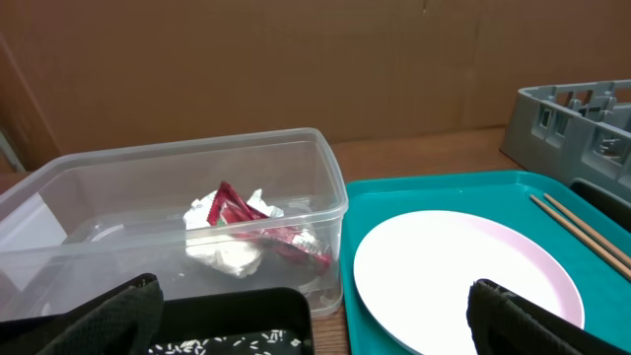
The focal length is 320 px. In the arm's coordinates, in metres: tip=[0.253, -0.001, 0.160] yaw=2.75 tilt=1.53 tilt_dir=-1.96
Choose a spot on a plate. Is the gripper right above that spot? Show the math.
Plate: pixel (430, 250)
Where the gripper would land: below the picture
Error right in the picture ≈ 0.113 m
Error up in the picture ≈ 0.190 m
Picture right, in the arm's axes = (cos(yaw), sin(yaw)) = (cos(2.75), sin(2.75)) = (-0.924, 0.382)
Picture up, in the arm's axes = (-sin(yaw), cos(yaw)) = (-0.382, -0.924)
Move = error right × picture right + error up × picture up = 0.113 × (-0.924, 0.382) + 0.190 × (-0.382, -0.924) = (-0.177, -0.132) m
Goal = tip + move = (0.253, -0.001) + (-0.177, -0.132) = (0.076, -0.133) m
Distance to move = √((-0.177)² + (-0.132)²) = 0.221 m
Lined up (within 0.02 m)? 0.221 ≥ 0.02, so no
